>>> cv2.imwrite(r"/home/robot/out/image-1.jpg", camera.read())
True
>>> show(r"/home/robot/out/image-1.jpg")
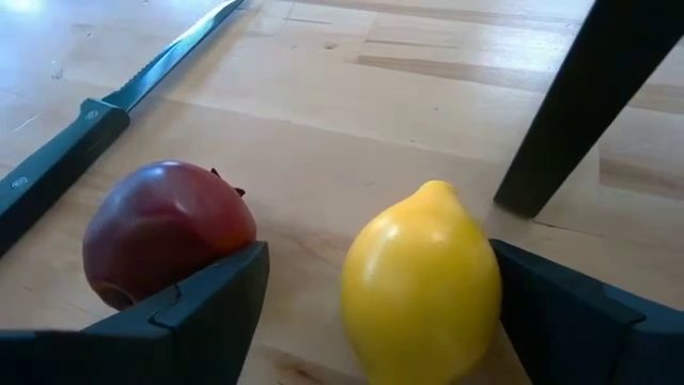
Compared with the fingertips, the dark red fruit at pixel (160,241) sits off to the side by 0.06 m left.
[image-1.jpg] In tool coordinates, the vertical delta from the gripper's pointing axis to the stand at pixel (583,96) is 0.05 m up.
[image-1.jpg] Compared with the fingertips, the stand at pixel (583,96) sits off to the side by 0.04 m right.
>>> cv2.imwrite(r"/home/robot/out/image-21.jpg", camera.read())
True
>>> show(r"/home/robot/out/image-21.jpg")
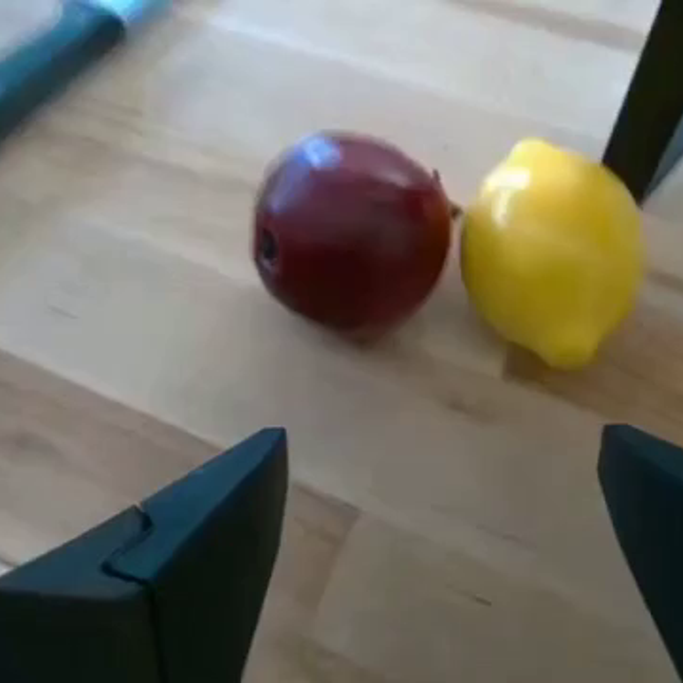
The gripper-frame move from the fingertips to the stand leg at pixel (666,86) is 0.05 m right, 0.06 m up and 0.06 m forward.
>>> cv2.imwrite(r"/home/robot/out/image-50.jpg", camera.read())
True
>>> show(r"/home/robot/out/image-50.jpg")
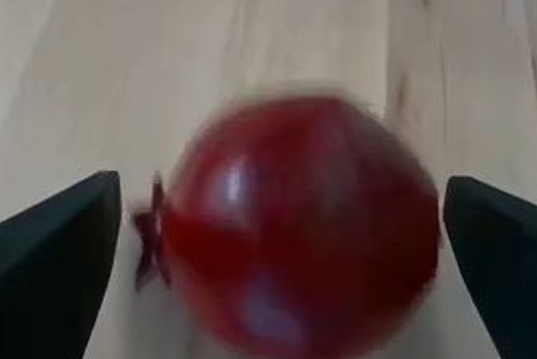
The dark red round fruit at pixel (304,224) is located 0.03 m from the end effector's fingertips.
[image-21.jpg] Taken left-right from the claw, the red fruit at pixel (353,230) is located 0.02 m left.
